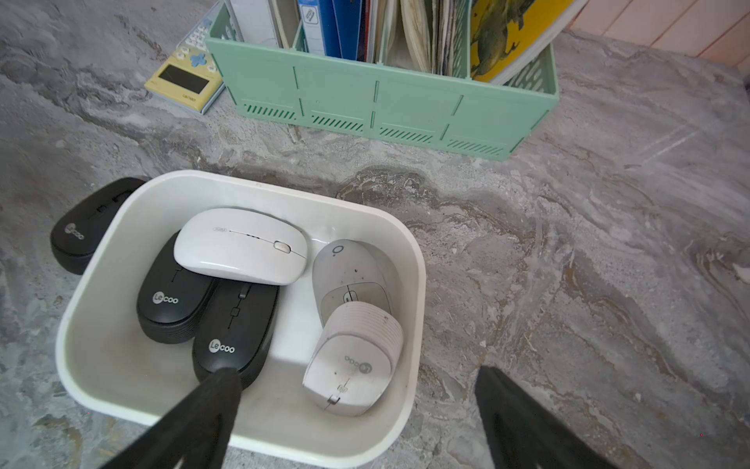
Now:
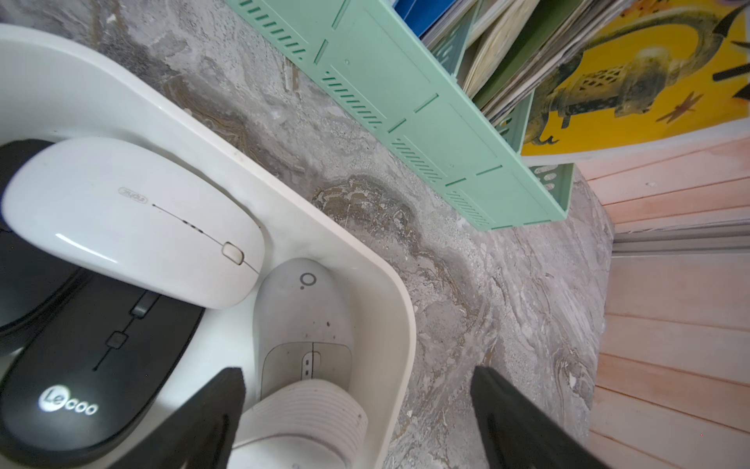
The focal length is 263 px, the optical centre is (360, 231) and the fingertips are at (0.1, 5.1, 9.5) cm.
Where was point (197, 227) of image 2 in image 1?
[255, 236]
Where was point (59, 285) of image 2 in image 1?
[206, 290]
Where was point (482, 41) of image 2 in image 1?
[402, 25]
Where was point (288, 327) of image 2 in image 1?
[329, 281]
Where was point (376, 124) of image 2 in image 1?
[361, 128]
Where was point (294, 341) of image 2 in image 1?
[334, 288]
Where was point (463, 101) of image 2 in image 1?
[395, 72]
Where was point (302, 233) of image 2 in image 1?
[322, 219]
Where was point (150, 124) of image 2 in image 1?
[221, 195]
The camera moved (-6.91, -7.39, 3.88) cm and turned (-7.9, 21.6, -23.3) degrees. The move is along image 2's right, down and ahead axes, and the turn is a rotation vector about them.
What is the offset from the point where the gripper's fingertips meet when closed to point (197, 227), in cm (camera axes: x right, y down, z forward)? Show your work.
Match in image 1: (255, 236)
Lens distortion: small
With the camera's turn undone = (255, 236) rotated by (7.9, -21.6, 23.3) degrees = (129, 118)
Parallax in y = 118 - 227 = -109 px
Pixels from centre = 118 - 231 = -113 px
Depth = (focal length * move down - pixels from centre * move ahead) / parallax = (263 * (-7.39) - (-113) * 3.88) / (-109) = (-1943.57 - (-438.44)) / (-109) = -1505.13 / (-109) = 13.8 cm
Right of the camera = (x - centre x) * depth / focal length = (197 - 360) * 13.8 / 263 = -8.6 cm
Down from the camera = (y - centre y) * depth / focal length = (227 - 231) * 13.8 / 263 = -0.2 cm
From the fingertips = (right, down, depth) - fingertips = (-8.6, -0.2, 13.8) - (0.1, 5.1, 9.5) = (-8.7, -5.3, 4.3) cm
Between the fingers? no
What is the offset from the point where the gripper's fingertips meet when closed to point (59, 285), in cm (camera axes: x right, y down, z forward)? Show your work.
Match in image 1: (206, 290)
Lens distortion: small
With the camera's turn undone = (206, 290) rotated by (7.9, -21.6, 23.3) degrees = (19, 153)
Parallax in y = 153 - 285 = -132 px
Pixels from centre = 153 - 231 = -78 px
Depth = (focal length * move down - pixels from centre * move ahead) / parallax = (263 * (-7.39) - (-78) * 3.88) / (-132) = (-1943.57 - (-302.64)) / (-132) = -1640.93 / (-132) = 12.4 cm
Right of the camera = (x - centre x) * depth / focal length = (59 - 360) * 12.4 / 263 = -14.2 cm
Down from the camera = (y - centre y) * depth / focal length = (285 - 231) * 12.4 / 263 = 2.5 cm
From the fingertips = (right, down, depth) - fingertips = (-14.2, 2.5, 12.4) - (0.1, 5.1, 9.5) = (-14.3, -2.6, 2.9) cm
Between the fingers? no
